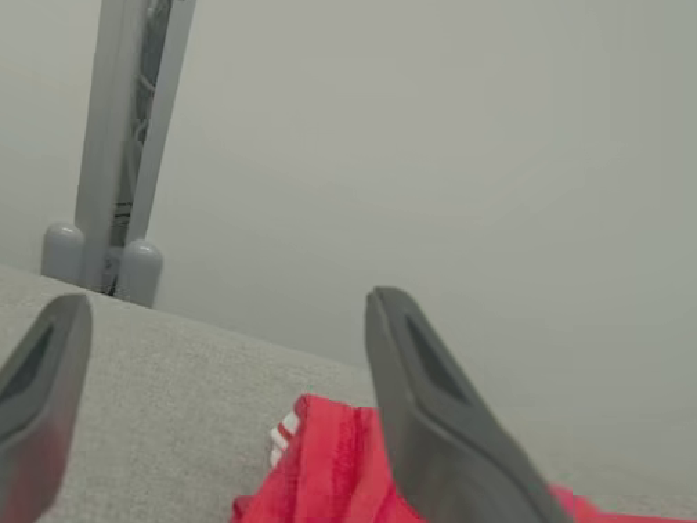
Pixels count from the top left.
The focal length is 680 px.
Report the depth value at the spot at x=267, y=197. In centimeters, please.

59.4

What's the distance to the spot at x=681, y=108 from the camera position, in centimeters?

55.3

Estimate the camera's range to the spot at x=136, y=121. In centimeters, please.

57.0

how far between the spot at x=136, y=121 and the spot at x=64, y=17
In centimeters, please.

10.2

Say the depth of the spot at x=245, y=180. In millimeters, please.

587

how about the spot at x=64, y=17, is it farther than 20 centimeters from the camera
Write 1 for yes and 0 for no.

1

